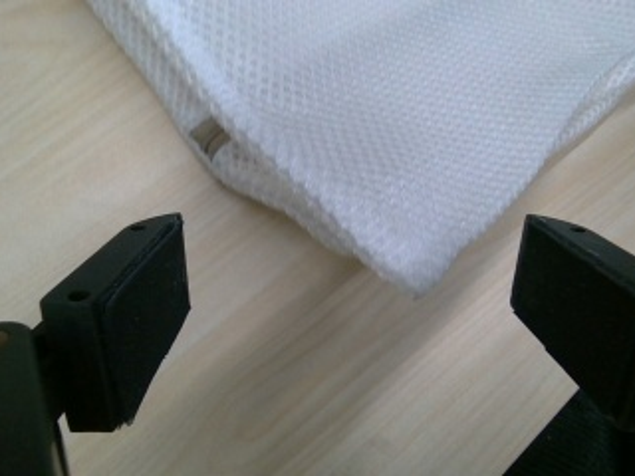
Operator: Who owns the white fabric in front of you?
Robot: I can't tell from the photo.
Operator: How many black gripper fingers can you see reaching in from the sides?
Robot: There are two black gripper fingers.
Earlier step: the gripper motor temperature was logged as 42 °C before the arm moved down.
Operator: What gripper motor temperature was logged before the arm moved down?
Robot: The logged gripper motor temperature was 42 °C.
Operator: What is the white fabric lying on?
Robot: The white fabric is lying on a light wood-grain surface.
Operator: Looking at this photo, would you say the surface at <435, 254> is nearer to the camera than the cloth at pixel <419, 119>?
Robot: yes
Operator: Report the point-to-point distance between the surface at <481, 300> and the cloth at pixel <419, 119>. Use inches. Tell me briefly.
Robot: The distance of the surface at <481, 300> from the cloth at pixel <419, 119> is about 3.0 inches.
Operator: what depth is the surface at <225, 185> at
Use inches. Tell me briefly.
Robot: The surface at <225, 185> appears at a camera distance of 6.6 inches.
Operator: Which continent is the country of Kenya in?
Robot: Kenya is in Africa.
